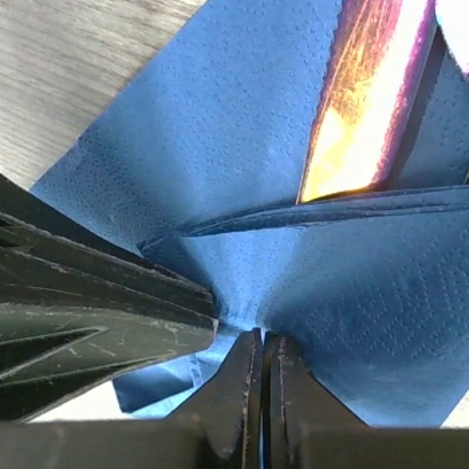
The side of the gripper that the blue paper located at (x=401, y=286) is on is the right.
